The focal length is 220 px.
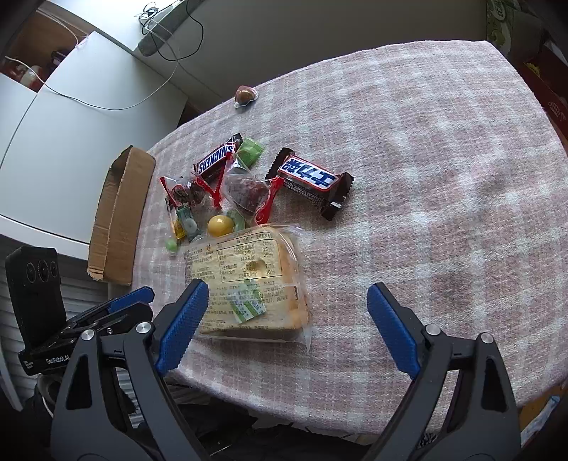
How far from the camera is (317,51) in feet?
1.66

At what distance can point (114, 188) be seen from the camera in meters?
0.41

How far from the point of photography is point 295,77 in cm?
24.4

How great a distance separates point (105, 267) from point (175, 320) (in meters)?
0.32

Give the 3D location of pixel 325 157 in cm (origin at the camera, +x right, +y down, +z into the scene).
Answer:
(3.7, -6.1, 19.3)

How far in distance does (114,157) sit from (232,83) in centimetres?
45.7

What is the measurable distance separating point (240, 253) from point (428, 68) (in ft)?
0.91

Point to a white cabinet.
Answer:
(71, 124)

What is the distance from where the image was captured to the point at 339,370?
138 mm

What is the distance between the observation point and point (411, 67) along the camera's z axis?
6.59 inches

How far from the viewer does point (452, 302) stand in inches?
4.41

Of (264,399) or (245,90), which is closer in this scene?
(264,399)

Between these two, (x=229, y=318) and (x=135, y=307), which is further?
(x=229, y=318)

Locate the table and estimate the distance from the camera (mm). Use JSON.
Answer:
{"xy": [444, 159], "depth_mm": 138}

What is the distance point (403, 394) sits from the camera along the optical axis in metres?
0.11

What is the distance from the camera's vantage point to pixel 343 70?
0.21 m

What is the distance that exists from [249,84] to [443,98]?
2.196 ft

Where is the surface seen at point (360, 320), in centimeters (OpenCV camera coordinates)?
(5.5, 7.0, 14.2)

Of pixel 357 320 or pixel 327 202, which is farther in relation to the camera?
pixel 327 202
